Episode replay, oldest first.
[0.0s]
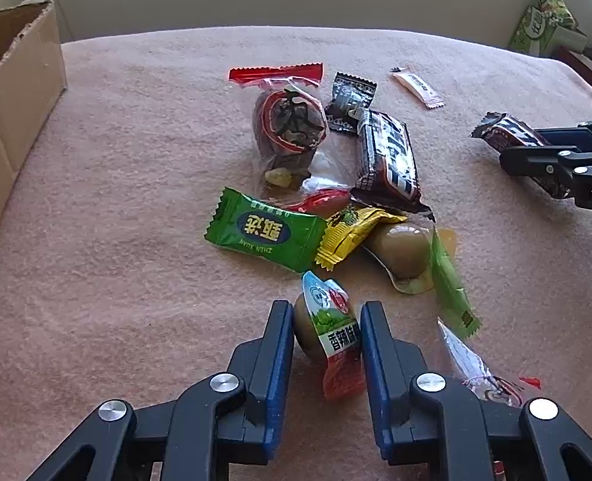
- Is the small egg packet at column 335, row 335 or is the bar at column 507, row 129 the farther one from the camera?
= bar
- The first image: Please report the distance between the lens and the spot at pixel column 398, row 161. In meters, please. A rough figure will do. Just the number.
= 0.17
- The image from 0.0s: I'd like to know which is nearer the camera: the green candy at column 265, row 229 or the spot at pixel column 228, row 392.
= spot at pixel column 228, row 392
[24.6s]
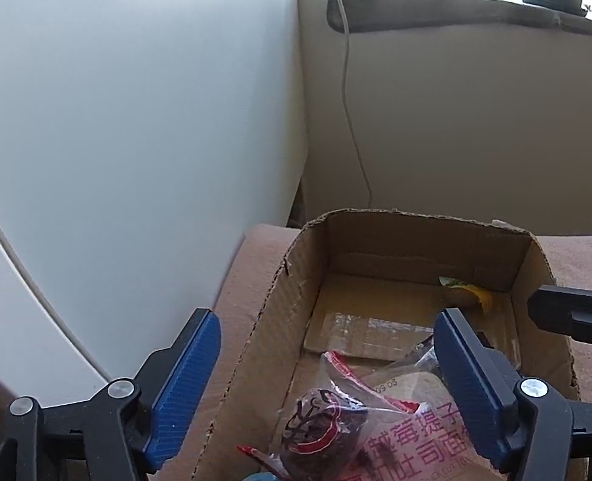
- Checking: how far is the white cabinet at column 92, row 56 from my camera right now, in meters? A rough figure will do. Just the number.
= 0.14
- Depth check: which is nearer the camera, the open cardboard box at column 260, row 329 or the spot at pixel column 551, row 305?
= spot at pixel column 551, row 305
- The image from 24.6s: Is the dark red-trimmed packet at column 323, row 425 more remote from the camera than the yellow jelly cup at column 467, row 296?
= no
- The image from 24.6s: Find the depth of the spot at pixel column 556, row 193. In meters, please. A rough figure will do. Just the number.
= 0.67
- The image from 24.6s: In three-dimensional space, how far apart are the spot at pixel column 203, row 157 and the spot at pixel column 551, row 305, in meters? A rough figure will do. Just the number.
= 0.25
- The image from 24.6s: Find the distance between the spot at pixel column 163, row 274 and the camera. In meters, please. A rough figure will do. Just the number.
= 0.22
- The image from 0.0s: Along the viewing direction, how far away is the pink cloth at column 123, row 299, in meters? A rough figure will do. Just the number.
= 0.13
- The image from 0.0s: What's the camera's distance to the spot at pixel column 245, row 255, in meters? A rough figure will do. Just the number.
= 0.15
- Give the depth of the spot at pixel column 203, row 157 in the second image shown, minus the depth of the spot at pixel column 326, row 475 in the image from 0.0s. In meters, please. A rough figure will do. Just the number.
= 0.17
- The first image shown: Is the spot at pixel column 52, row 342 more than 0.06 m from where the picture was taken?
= yes
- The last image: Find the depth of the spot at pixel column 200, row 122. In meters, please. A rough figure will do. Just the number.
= 0.26
